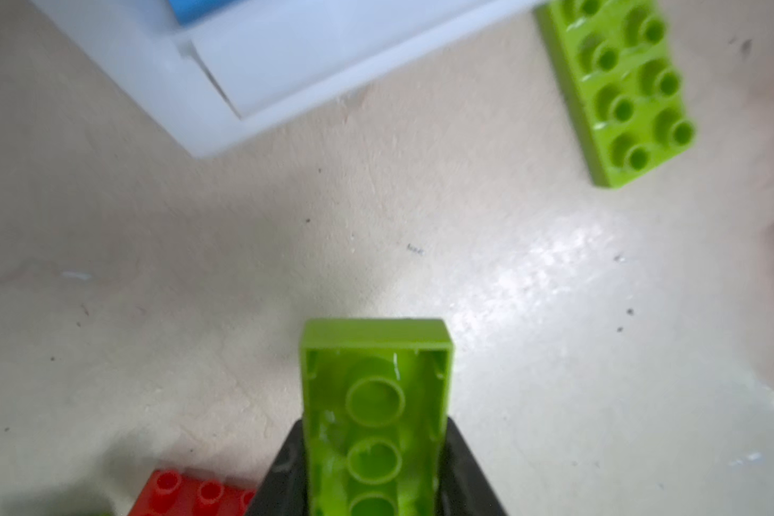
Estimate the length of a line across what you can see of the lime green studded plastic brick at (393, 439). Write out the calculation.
Actual span ≈ 3.1 cm
Edge pixels: (305, 439), (443, 439)
Apparent span = 443 − 305 = 138 px
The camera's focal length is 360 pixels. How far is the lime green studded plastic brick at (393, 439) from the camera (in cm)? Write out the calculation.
Distance = focal length × actual span / apparent span = 360 × 3.1 / 138 = 8.1 cm
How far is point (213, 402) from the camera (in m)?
0.135
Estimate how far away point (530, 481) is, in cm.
15.5
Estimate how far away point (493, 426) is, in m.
0.148
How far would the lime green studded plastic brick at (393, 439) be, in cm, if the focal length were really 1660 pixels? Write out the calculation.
Distance = focal length × actual span / apparent span = 1660 × 3.1 / 138 = 37.3 cm
